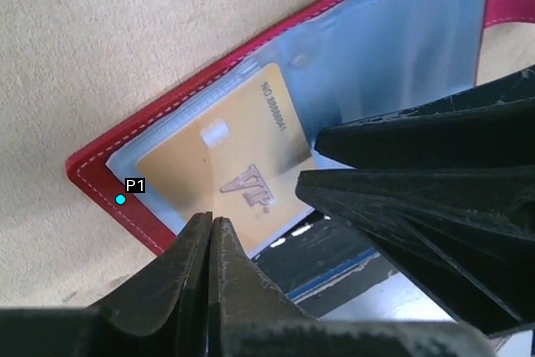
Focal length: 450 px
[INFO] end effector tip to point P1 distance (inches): 1.2
